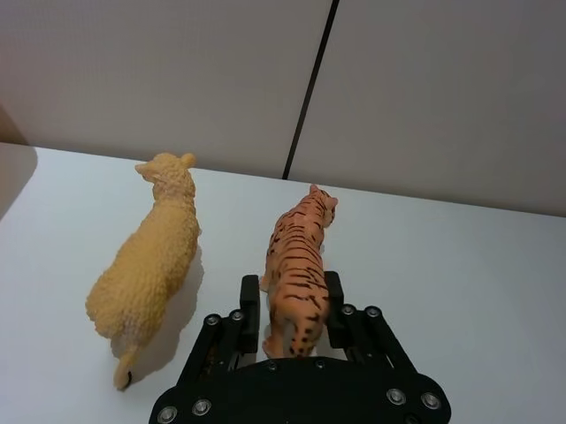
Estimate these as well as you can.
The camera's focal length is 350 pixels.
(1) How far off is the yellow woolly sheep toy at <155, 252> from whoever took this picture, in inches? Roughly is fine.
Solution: About 5 in.
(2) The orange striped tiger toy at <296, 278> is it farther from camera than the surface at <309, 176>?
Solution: No.
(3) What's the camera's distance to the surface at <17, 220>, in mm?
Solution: About 187 mm.
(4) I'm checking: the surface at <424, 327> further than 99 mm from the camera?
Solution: Yes.
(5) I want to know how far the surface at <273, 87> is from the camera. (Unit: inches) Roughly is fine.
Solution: About 9 in.
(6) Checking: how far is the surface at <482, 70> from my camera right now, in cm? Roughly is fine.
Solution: About 23 cm.
